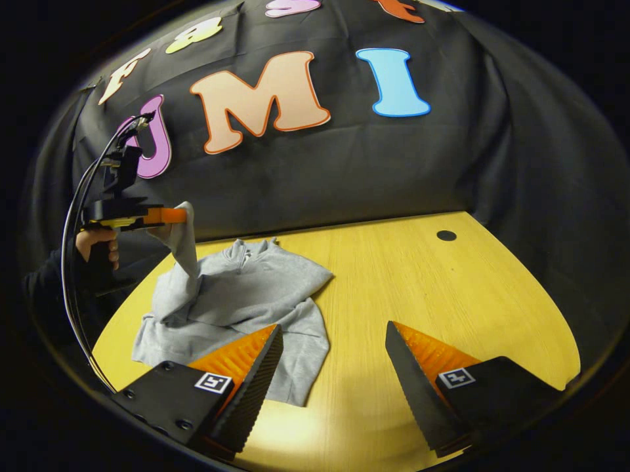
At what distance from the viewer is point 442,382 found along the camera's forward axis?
55mm

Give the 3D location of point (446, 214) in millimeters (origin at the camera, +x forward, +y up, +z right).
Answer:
(582, 81, 421)

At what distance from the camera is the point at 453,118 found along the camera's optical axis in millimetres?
427

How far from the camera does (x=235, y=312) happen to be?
14.16 inches

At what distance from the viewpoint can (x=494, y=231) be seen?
1.852ft

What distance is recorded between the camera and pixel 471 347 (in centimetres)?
20.8

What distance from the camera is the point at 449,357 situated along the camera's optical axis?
7.8 cm

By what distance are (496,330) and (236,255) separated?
653 millimetres

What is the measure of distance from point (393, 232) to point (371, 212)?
10.6 cm

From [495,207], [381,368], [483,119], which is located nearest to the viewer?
[381,368]

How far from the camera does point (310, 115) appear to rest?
48.3 centimetres

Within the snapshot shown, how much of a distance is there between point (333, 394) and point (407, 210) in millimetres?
581

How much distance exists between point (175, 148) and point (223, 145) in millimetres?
184

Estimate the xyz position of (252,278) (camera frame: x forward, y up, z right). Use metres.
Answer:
(0.453, -0.107, -0.141)

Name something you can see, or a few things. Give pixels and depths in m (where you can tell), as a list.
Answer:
- garment (252, 292): 0.407 m
- grey sleeve (184, 239)
- worktop (436, 295): 0.327 m

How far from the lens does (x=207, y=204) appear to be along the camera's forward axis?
0.640 metres

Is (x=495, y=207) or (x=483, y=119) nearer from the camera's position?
(x=483, y=119)

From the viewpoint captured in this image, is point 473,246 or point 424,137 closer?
point 473,246
